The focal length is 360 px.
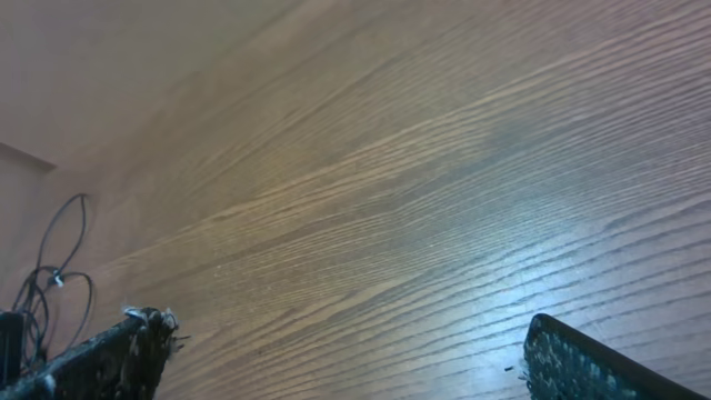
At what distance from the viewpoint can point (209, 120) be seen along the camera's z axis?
0.645 m

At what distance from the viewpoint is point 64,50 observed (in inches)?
26.90

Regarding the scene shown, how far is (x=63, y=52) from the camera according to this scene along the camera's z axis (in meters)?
0.685

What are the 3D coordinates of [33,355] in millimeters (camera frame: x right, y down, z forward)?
(-552, 272, 620)

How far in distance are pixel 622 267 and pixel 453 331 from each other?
133 millimetres

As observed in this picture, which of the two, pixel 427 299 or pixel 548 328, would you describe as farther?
pixel 427 299

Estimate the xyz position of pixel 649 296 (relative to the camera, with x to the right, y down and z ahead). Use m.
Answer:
(0.204, 0.067, 0.245)

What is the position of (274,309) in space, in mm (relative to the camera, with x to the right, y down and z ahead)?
(-86, 123, 399)

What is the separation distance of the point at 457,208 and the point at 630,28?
228 millimetres

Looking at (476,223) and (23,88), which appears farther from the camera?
(23,88)

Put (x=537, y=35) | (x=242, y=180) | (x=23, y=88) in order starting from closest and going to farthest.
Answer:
(x=537, y=35)
(x=242, y=180)
(x=23, y=88)

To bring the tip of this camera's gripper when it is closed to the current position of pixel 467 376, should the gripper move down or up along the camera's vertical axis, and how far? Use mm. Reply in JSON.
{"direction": "down", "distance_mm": 104}

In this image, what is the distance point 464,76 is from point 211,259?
394mm

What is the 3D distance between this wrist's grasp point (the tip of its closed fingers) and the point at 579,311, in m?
0.240

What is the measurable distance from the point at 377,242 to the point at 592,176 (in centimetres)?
19.8

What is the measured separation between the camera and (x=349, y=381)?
1.067ft

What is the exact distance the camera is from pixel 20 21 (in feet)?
2.075

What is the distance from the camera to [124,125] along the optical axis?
83.6 centimetres

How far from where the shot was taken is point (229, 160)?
1.842 ft

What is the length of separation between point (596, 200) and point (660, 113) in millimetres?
88

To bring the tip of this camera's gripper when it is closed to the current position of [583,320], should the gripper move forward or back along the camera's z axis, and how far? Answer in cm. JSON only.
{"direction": "forward", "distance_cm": 16.3}

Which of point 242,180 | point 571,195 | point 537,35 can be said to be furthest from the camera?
point 242,180

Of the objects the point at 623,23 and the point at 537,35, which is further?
the point at 537,35

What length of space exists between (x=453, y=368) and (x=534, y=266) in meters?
0.105

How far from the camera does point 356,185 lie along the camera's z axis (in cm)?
41.4

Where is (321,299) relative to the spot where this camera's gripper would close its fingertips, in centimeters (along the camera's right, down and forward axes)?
(-3.2, 7.0, 28.0)

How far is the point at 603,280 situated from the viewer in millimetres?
261
